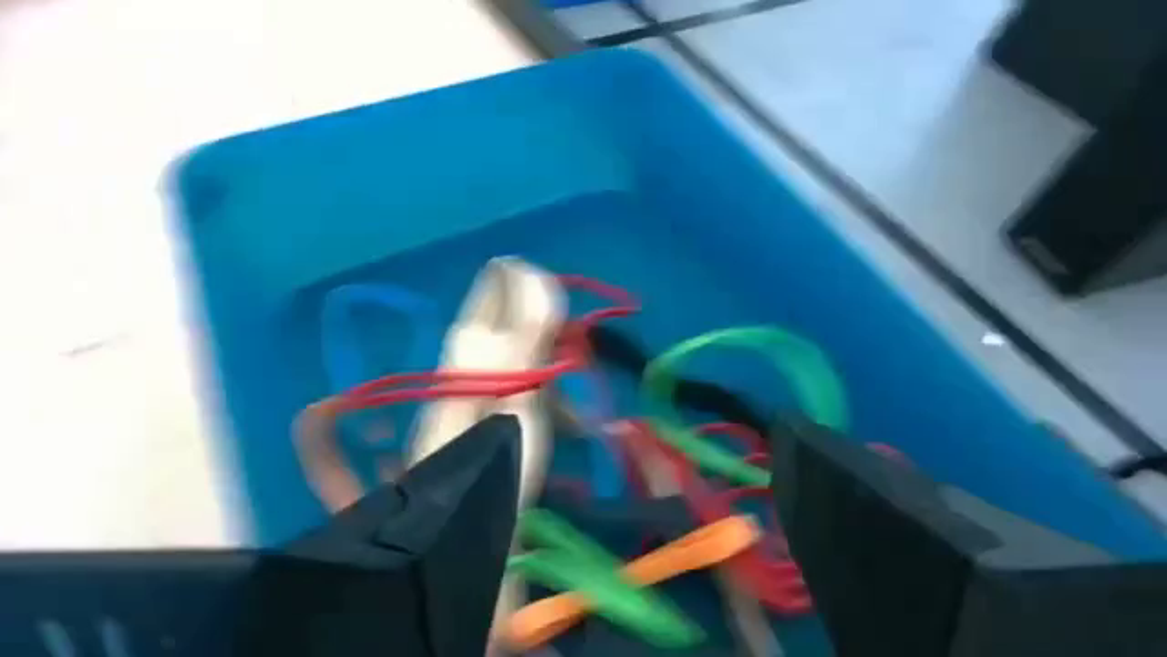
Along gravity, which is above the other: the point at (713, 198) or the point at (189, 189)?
The point at (189, 189).
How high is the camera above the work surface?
20.2 cm.
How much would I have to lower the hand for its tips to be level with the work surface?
10.4 cm.
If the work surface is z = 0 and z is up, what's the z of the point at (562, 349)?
2.0 cm.
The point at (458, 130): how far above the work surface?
5.4 cm.
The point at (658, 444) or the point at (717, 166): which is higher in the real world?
The point at (717, 166).
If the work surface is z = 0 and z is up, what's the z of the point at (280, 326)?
0.0 cm.
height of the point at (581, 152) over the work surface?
2.8 cm.
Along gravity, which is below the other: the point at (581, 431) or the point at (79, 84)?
The point at (79, 84).
